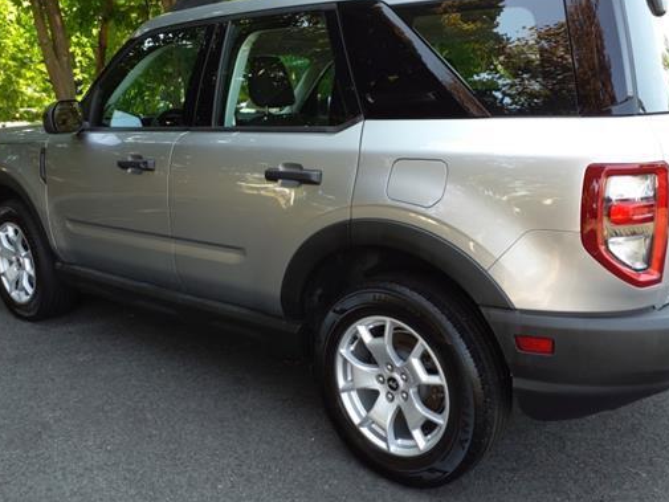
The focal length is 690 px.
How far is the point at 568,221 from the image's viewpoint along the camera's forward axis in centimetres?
206

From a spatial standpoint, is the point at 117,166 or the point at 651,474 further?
the point at 117,166

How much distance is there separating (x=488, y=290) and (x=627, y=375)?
1.66ft

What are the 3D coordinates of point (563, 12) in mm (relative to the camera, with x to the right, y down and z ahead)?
(732, -762, 2151)

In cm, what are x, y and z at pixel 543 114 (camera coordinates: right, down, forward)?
(67, -44, 216)

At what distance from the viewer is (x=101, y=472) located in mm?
2812

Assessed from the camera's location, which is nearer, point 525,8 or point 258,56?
point 525,8

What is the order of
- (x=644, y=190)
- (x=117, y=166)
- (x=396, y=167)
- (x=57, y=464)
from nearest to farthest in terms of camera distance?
1. (x=644, y=190)
2. (x=396, y=167)
3. (x=57, y=464)
4. (x=117, y=166)

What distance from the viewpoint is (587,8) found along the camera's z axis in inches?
83.0

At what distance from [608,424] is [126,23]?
10.2 m

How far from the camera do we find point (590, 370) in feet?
7.04

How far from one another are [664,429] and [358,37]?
210 centimetres

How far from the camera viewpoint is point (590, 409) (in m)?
2.24

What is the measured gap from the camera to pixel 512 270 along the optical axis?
2199 millimetres

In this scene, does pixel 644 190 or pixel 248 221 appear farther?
pixel 248 221

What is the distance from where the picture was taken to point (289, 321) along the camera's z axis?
118 inches

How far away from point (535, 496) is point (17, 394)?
8.38 feet

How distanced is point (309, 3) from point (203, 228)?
3.64 ft

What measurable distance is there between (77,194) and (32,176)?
1.69 ft

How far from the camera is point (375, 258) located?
2.67 m

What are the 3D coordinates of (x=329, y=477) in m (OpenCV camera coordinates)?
(-0.02, 0.89, 2.73)

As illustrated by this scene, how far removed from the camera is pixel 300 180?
274 cm

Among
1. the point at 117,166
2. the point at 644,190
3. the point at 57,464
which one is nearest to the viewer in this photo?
the point at 644,190
